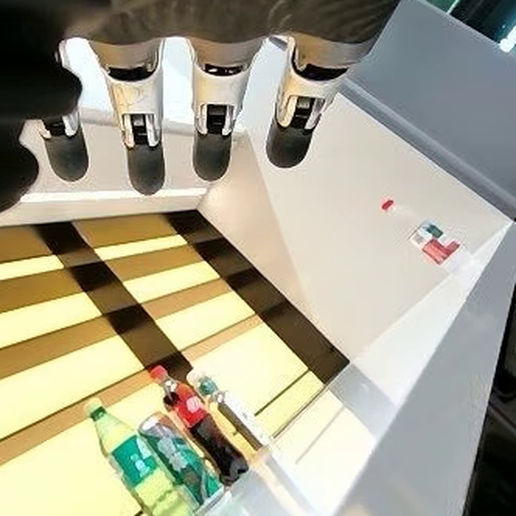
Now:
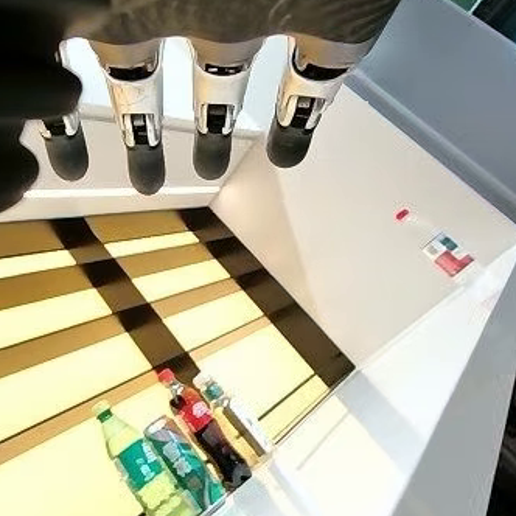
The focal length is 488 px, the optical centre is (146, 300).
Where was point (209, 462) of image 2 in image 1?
[205, 457]
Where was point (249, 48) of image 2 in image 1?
on the gripper
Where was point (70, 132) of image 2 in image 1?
on the gripper
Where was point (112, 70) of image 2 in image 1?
on the gripper
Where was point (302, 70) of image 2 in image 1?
on the gripper
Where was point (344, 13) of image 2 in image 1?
on the gripper
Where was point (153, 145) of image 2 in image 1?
on the gripper
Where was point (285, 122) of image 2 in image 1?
on the gripper
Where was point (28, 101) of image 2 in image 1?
on the gripper
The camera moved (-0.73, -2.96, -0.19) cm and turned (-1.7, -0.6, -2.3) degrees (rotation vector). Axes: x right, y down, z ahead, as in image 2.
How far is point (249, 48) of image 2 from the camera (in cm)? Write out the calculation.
Match in image 1: it moves with the camera, so can't triangulate
Estimated depth ≈ 11.9 cm
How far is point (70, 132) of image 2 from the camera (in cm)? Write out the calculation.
Match in image 1: it moves with the camera, so can't triangulate
Estimated depth ≈ 16.2 cm
